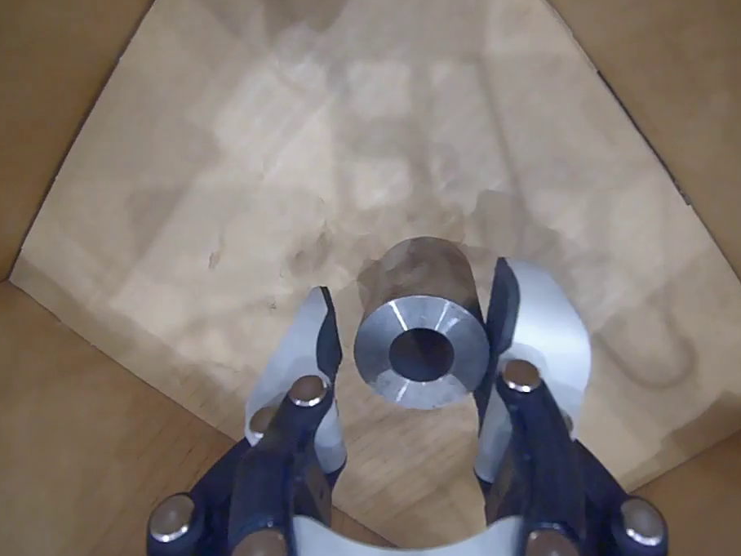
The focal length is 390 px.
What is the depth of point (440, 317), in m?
0.100
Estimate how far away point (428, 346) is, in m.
0.107
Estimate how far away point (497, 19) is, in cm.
11.8
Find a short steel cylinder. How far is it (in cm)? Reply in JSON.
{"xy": [420, 345], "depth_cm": 10.8}
